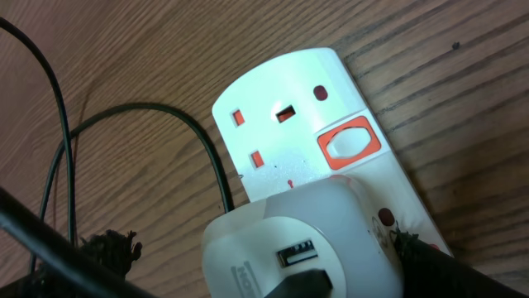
Operator: Do the fingers need to come up or go down in the wrist cam's view to aim at the socket at 284,136?
Robot: Nudge it up.
Operator: Still short of the socket at 284,136 after the jaws advance 2 centimetres straight ahead?
Robot: Yes.
Operator: Would you say the rounded white adapter block at 288,236 is less than 0.72 centimetres from the gripper's fingertips?
Robot: No.
Operator: How big is the sideways gap from the hand to the socket at 284,136, and which way?
Robot: About 1.0 centimetres right, I think.
